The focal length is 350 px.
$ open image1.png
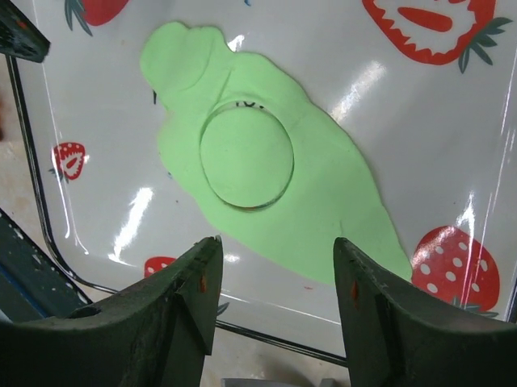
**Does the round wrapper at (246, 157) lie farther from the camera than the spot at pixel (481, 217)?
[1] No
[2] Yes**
2

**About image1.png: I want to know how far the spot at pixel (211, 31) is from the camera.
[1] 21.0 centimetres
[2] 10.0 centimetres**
1

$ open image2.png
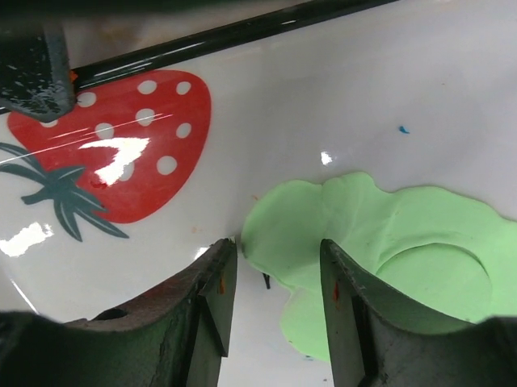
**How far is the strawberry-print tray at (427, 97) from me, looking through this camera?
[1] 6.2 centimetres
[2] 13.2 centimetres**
2

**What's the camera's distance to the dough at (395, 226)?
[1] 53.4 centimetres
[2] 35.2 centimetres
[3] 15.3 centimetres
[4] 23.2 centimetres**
3

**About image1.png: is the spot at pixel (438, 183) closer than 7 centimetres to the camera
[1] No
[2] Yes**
1

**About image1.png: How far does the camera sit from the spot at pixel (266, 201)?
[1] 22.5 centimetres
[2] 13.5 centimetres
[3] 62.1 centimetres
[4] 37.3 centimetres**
1

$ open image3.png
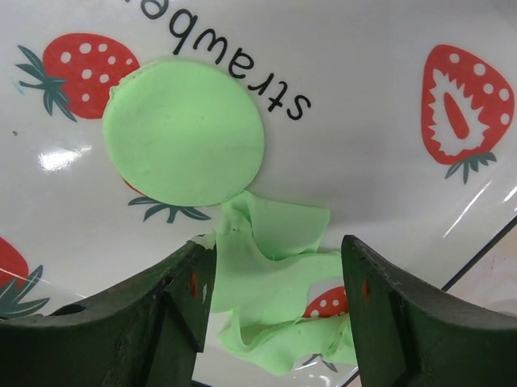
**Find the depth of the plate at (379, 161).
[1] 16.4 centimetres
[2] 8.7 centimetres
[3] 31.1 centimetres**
1

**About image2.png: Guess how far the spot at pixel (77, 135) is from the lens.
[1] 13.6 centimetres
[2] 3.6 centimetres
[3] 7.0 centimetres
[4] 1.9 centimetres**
1

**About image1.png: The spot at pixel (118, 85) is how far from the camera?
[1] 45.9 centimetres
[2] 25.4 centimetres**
2

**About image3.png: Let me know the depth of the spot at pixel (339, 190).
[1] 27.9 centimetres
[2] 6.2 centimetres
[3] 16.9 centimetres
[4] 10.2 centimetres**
3

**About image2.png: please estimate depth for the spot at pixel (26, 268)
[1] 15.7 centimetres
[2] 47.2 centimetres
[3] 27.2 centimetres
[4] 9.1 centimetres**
1

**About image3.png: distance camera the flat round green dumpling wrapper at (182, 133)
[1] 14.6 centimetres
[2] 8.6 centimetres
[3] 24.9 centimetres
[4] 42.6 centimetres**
1

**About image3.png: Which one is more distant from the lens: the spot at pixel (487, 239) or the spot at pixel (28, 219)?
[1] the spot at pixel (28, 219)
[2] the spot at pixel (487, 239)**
2

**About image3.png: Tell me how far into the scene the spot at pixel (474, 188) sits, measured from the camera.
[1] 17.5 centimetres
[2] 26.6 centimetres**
1

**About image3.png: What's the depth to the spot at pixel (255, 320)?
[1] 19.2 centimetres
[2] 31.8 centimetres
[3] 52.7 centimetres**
1

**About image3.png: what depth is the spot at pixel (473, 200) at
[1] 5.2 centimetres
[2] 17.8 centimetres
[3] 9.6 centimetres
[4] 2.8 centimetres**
2

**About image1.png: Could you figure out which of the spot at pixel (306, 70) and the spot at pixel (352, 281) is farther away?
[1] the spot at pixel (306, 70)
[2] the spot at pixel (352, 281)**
1

